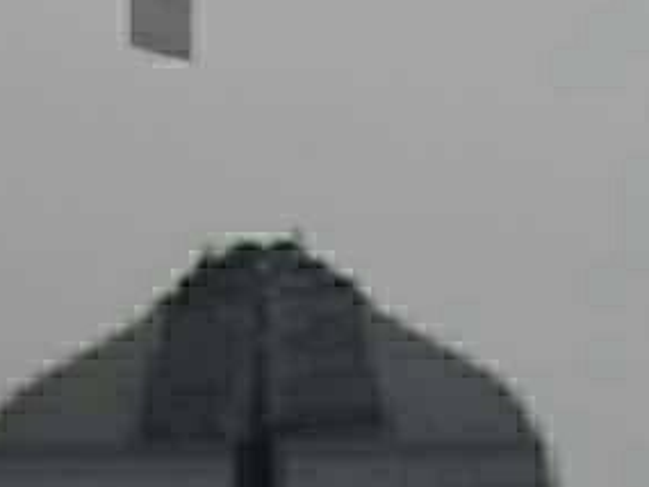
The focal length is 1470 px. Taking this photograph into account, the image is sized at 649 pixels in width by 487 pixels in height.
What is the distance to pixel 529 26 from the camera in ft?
4.634

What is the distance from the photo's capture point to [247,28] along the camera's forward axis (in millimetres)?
1673

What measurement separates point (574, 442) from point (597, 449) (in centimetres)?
2.6

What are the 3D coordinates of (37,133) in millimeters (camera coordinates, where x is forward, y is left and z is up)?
(1982, 385, 148)

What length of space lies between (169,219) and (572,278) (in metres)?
0.587

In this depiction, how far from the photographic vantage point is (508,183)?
146.6cm

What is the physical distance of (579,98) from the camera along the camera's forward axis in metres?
1.392

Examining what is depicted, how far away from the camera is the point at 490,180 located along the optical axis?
148.2cm

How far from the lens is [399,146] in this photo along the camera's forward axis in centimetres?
155.3

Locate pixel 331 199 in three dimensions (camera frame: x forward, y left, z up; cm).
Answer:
(163.6, -0.7, 4.9)

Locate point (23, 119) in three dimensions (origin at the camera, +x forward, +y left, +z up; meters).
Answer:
(1.997, 0.406, 0.168)

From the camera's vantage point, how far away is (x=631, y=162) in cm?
136.7

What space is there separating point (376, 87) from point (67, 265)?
2.051ft

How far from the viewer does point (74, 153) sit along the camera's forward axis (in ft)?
6.348

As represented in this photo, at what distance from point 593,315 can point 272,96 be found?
46.2cm

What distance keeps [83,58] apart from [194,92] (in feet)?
0.684

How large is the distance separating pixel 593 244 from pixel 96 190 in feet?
2.470

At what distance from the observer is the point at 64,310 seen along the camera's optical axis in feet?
6.639
